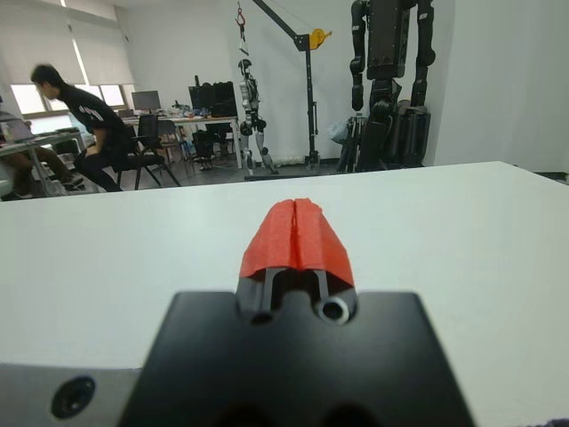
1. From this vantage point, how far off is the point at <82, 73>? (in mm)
around 3662 millimetres
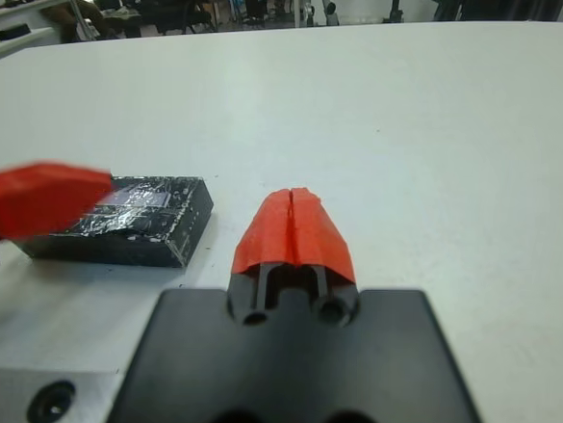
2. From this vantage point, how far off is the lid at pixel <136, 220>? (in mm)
around 168 millimetres
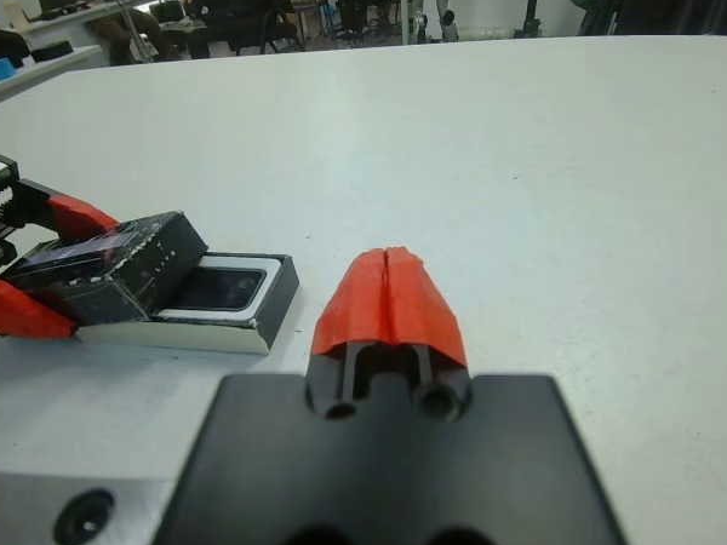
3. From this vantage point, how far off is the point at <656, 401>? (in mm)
around 124 millimetres
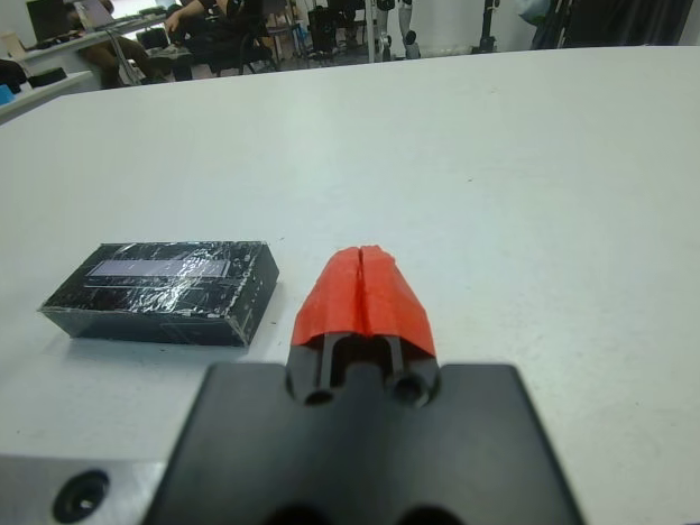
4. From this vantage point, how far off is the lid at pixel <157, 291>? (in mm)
around 174 millimetres
